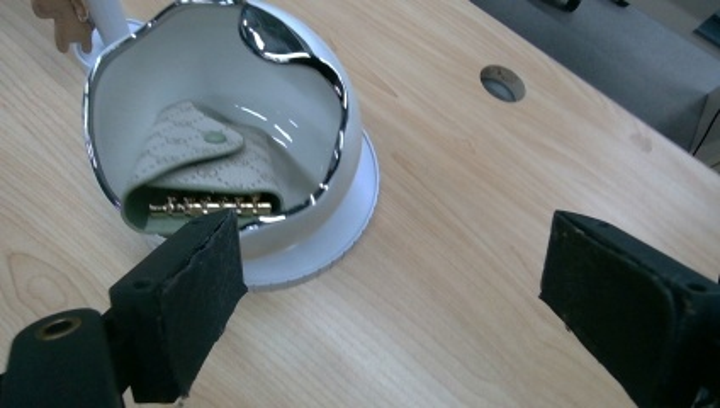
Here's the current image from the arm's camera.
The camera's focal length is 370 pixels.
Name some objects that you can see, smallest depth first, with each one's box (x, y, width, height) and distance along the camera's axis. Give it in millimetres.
white bowl: [83, 0, 294, 260], 215 mm
white round plate: [243, 133, 137, 158], 226 mm

